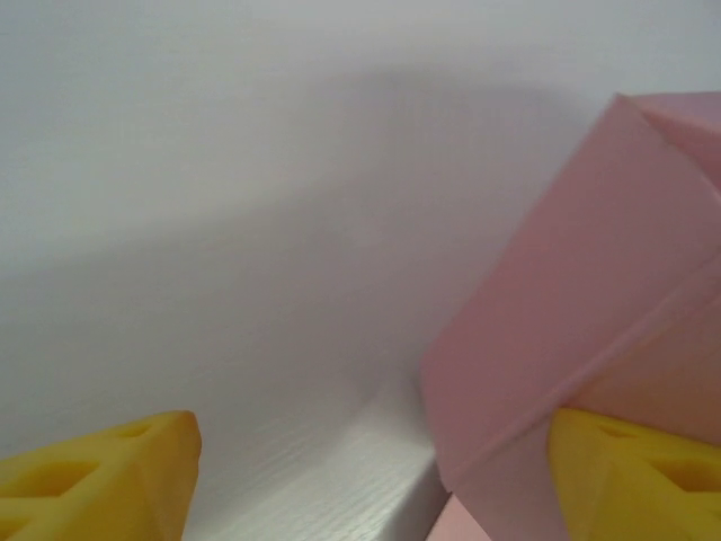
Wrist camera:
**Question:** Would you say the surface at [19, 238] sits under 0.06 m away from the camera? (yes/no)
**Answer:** No.

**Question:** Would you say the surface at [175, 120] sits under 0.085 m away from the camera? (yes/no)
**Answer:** No.

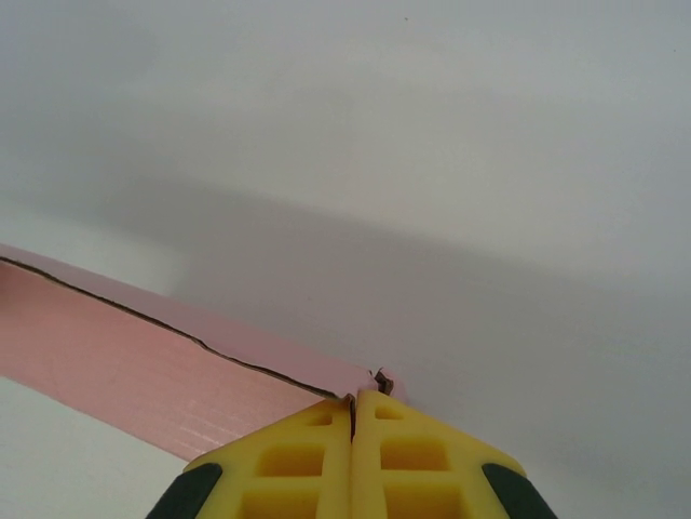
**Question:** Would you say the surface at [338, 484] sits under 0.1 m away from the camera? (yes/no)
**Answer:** Yes.

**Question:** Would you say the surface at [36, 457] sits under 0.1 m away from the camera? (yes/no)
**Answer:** No.

